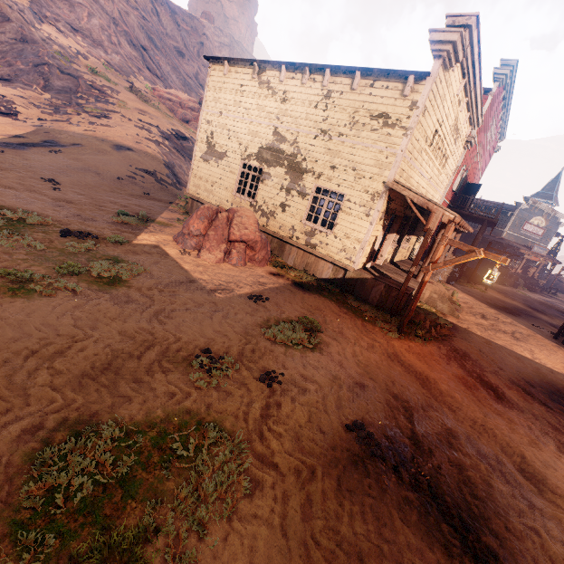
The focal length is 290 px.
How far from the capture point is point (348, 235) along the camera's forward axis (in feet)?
34.5

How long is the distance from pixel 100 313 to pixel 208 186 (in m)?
10.5

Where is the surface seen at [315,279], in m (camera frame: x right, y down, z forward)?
(1.30, -0.10, 11.19)

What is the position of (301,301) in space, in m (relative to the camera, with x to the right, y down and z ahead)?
(0.58, 0.61, 8.84)

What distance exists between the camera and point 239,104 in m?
12.7

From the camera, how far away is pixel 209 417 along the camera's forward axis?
3940 mm

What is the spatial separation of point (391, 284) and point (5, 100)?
28.9 m

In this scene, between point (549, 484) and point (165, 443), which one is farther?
point (549, 484)

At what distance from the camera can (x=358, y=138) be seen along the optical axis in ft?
32.6

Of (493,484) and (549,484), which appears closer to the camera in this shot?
(493,484)

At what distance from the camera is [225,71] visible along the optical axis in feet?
42.0

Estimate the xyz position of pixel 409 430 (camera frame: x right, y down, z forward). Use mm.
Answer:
(2183, 2541, 4943)

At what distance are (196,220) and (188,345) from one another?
5.96 metres

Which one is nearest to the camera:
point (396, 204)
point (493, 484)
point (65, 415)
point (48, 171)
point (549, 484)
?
point (65, 415)

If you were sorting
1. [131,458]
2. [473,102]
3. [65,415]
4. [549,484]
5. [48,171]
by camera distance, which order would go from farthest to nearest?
[48,171] > [473,102] > [549,484] > [65,415] > [131,458]

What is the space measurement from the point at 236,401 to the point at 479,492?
12.2 ft

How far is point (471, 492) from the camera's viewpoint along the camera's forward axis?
13.5 feet

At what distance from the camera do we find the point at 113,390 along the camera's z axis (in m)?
3.92

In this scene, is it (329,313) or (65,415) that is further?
(329,313)

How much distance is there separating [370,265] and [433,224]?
347 cm

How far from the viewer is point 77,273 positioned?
20.7ft

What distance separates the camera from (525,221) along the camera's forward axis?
32793mm

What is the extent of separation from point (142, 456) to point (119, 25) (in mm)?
53582
